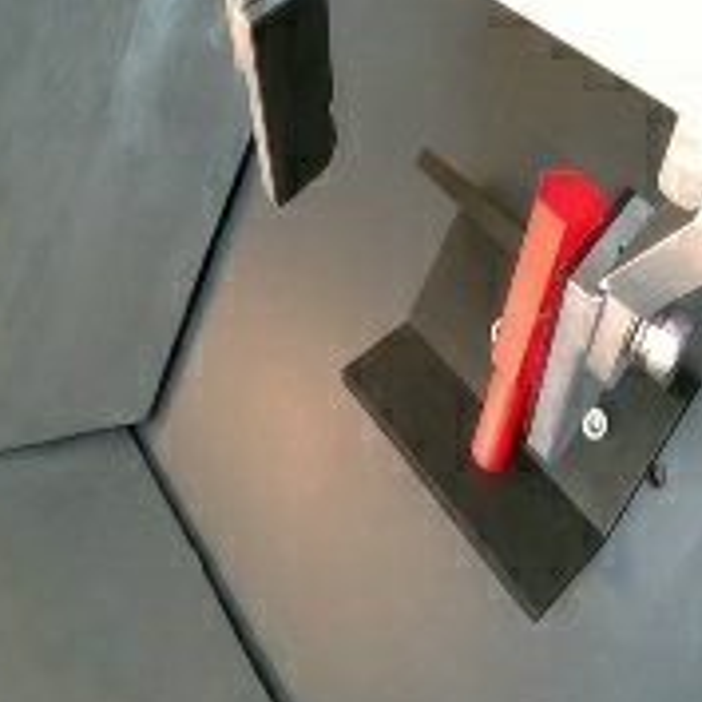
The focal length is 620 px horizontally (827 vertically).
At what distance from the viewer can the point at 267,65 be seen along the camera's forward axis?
0.146 m

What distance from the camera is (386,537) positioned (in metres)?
0.310

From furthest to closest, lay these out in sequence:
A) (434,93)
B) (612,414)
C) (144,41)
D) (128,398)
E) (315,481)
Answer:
(128,398) > (144,41) > (315,481) > (434,93) > (612,414)

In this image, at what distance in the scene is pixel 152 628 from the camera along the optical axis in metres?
0.368

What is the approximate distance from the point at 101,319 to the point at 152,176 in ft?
0.264

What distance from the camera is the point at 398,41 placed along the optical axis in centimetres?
33.0

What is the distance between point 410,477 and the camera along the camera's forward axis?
304 mm

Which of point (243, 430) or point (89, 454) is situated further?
point (89, 454)

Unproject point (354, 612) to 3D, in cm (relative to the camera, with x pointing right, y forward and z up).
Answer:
(0.2, 31.9, -10.3)

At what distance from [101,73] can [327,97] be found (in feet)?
0.880

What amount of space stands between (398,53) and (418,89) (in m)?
0.021

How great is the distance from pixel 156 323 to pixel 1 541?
0.147 metres

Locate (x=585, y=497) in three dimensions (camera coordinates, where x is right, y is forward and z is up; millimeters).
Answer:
(95, 244, -45)

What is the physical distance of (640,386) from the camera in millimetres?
235

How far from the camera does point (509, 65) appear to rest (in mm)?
289

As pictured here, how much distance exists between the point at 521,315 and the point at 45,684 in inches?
12.47

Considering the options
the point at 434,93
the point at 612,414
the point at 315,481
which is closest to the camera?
the point at 612,414

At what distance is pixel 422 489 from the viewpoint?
300mm

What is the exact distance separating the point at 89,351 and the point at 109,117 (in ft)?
0.376

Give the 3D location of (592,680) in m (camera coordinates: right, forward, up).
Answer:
(0.099, 0.242, -0.101)

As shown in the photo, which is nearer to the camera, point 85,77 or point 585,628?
point 585,628

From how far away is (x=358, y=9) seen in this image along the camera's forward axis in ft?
1.144
